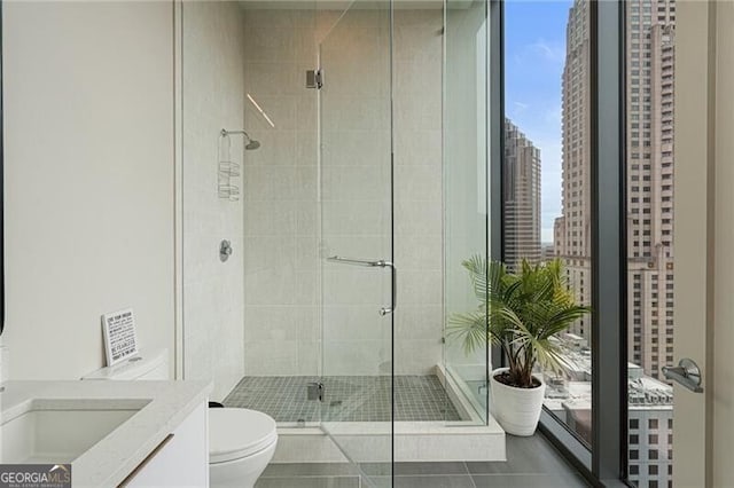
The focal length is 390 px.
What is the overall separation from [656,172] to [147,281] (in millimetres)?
2222

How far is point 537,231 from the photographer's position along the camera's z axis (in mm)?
2428

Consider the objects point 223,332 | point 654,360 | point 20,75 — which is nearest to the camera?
point 20,75

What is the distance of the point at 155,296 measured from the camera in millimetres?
1807

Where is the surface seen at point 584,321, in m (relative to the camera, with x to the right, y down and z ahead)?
(1.15, 0.41, 2.07)

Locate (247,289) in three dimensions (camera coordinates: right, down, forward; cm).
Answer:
(-82, 31, 267)

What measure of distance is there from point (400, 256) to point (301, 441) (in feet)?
4.65

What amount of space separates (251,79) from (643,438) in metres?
2.93

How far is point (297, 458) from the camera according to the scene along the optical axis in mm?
2088

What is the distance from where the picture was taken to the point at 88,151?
1320 millimetres

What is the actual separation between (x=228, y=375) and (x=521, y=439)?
1.82 m

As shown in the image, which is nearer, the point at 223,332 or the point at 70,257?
the point at 70,257

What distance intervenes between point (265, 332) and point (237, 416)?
3.34 feet

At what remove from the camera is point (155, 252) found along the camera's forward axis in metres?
1.80

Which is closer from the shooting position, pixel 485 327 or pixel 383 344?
pixel 383 344

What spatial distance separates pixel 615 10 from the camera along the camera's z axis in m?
1.78

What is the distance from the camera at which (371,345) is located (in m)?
1.89

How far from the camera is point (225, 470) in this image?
1370 millimetres

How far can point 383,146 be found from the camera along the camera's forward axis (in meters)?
1.85

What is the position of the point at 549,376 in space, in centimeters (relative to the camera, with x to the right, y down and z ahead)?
(110, 80, 235)

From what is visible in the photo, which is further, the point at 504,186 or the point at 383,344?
the point at 504,186

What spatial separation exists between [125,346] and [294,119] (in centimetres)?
169

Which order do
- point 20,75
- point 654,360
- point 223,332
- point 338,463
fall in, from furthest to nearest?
point 223,332, point 338,463, point 654,360, point 20,75
